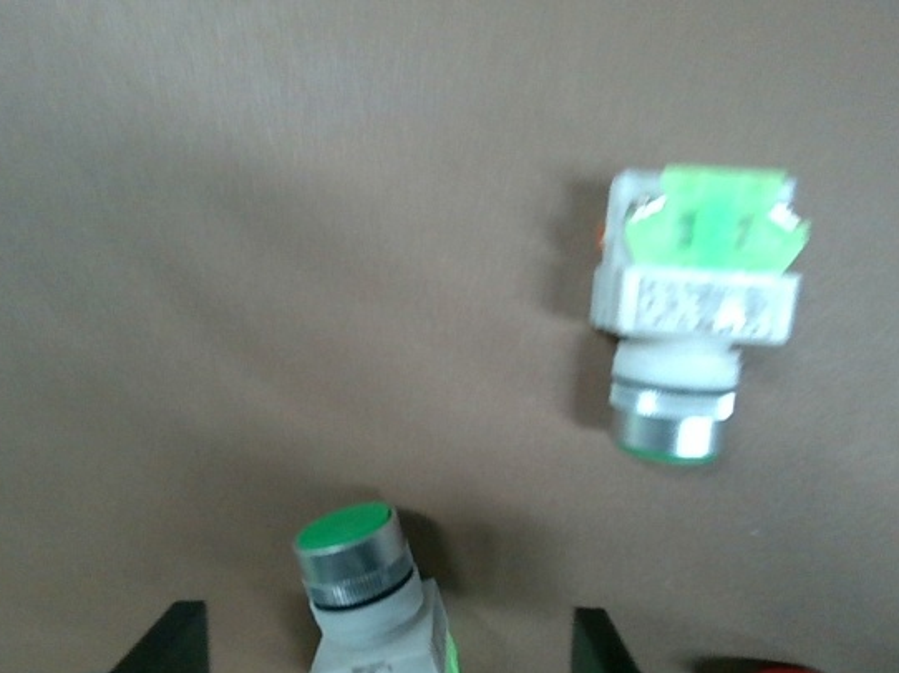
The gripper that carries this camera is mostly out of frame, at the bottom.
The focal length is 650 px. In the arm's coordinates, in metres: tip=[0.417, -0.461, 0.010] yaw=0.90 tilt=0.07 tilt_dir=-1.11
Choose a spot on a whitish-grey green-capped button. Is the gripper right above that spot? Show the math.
Whitish-grey green-capped button: at (377, 657)
Spot straight below the gripper: (391, 647)
Error right in the picture ≈ -0.001 m
Error up in the picture ≈ 0.007 m
Picture right, in the arm's axes = (cos(yaw), sin(yaw)) = (cos(0.90), sin(0.90)) = (0.622, 0.783)
Picture up, in the arm's axes = (-sin(yaw), cos(yaw)) = (-0.783, 0.622)
Move = error right × picture right + error up × picture up = -0.001 × (0.622, 0.783) + 0.007 × (-0.783, 0.622) = (-0.006, 0.004) m
New position = tip + move = (0.417, -0.461) + (-0.006, 0.004) = (0.411, -0.457) m
Length of the move = √((-0.006)² + 0.004²) = 0.007 m
Lined up (within 0.02 m)? 0.007 < 0.02, so yes
